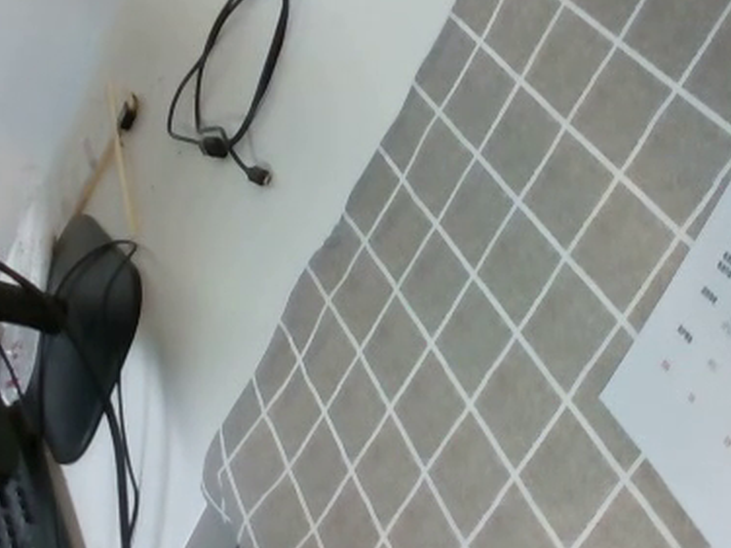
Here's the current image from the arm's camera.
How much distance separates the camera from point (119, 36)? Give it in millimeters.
1124
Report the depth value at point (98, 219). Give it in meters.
1.03
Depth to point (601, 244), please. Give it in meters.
0.47
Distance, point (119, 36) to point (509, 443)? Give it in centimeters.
76
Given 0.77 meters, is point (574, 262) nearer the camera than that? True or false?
True.
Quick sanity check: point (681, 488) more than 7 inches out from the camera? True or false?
True.
